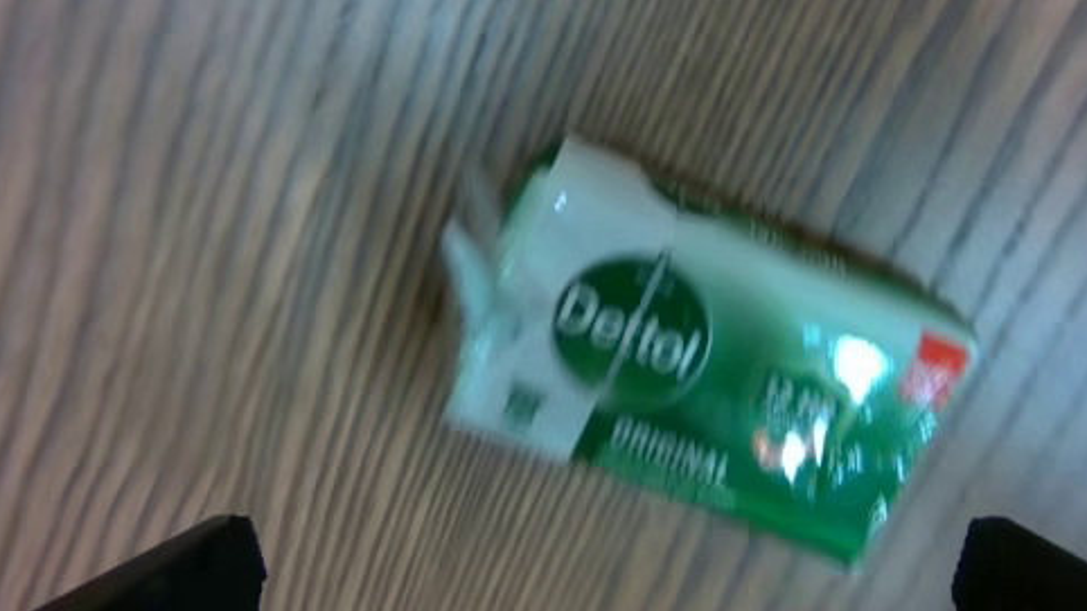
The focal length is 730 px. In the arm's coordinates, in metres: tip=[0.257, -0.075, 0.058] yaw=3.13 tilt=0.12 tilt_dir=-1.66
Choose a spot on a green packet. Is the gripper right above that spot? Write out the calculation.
Green packet: pixel (702, 355)
Spot straight below the gripper: (596, 416)
Gap right in the image ≈ 0.019 m
Gap up in the image ≈ 0.012 m
Image right, in the arm's axes = (cos(yaw), sin(yaw)) = (cos(3.13), sin(3.13)) = (-1.000, 0.012)
Image up, in the arm's axes = (-sin(yaw), cos(yaw)) = (-0.012, -1.000)
Move = gap right × image right + gap up × image up = 0.019 × (-1.000, 0.012) + 0.012 × (-0.012, -1.000) = (-0.019, -0.012) m
New position = tip + move = (0.257, -0.075) + (-0.019, -0.012) = (0.238, -0.087) m
Distance to move = √((-0.019)² + (-0.012)²) = 0.022 m
Lined up (within 0.02 m)? 0.022 ≥ 0.02, so no
